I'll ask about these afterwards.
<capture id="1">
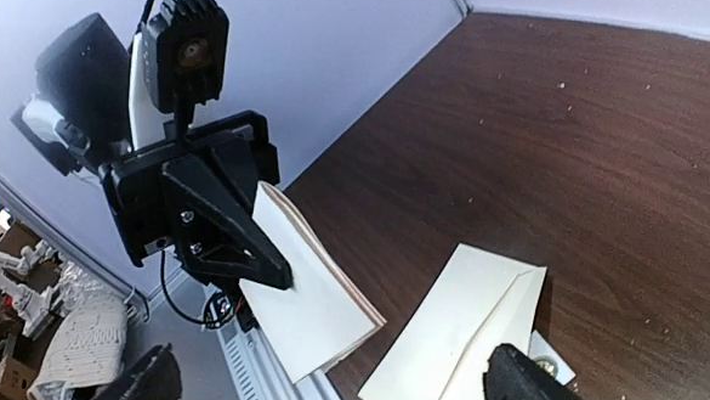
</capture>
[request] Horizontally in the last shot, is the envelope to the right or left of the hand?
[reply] right
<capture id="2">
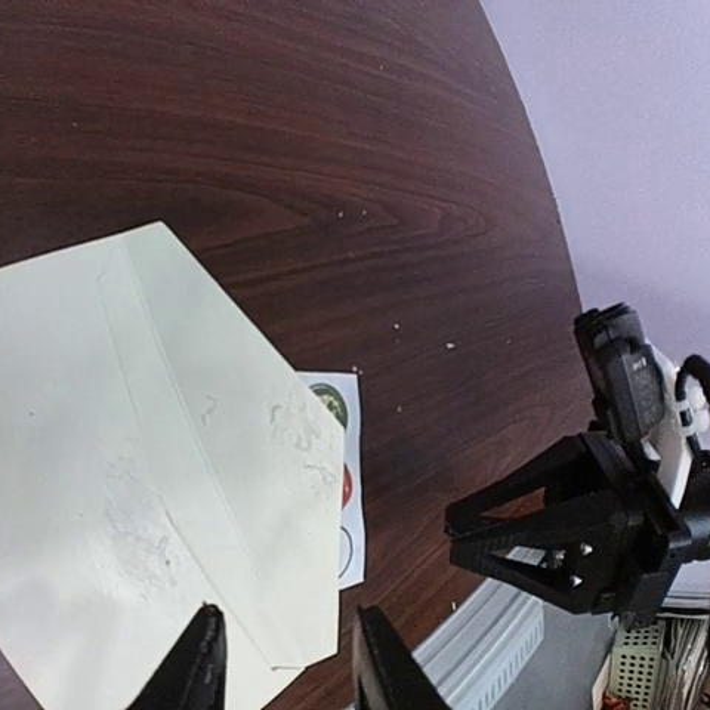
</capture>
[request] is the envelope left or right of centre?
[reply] left
